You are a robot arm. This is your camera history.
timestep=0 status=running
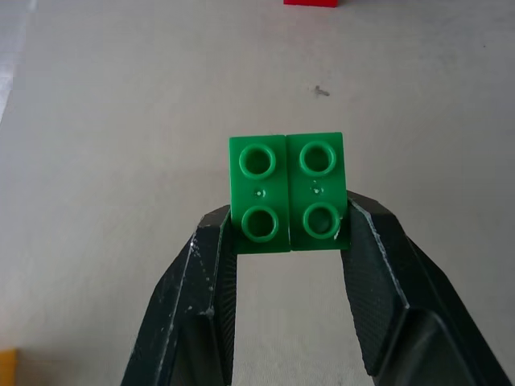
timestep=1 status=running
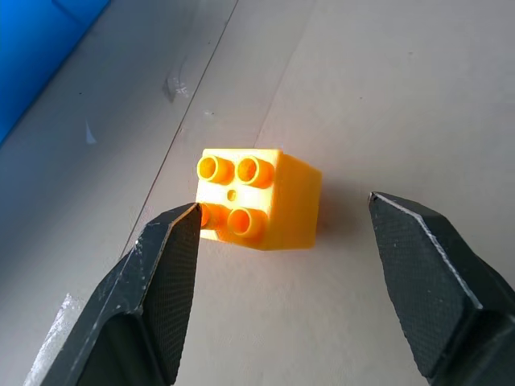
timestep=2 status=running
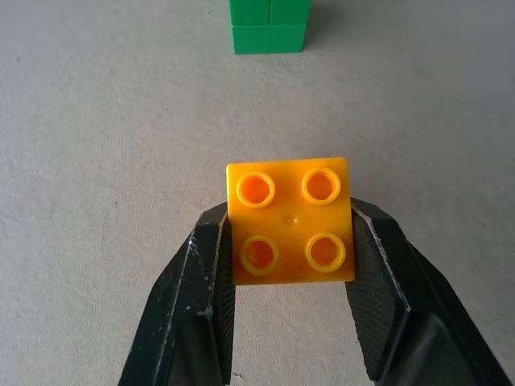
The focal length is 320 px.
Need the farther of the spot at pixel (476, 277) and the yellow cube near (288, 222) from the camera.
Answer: spot at pixel (476, 277)
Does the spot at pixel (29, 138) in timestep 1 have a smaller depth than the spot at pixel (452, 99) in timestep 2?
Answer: No.
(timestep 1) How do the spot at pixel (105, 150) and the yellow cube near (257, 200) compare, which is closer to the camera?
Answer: yellow cube near (257, 200)
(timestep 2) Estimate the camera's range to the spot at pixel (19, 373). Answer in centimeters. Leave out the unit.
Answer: 10.7
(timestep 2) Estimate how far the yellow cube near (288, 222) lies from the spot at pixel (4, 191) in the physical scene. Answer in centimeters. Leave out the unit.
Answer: 11.4
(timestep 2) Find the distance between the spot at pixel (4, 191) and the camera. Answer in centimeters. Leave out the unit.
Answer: 12.2
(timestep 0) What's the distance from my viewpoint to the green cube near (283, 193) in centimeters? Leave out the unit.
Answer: 8.8
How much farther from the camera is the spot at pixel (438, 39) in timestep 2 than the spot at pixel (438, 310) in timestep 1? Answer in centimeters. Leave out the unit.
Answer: 7.9
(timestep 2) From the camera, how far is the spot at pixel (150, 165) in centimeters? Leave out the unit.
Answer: 12.7
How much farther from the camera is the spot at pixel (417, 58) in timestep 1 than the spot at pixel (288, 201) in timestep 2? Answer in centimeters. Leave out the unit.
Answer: 3.5
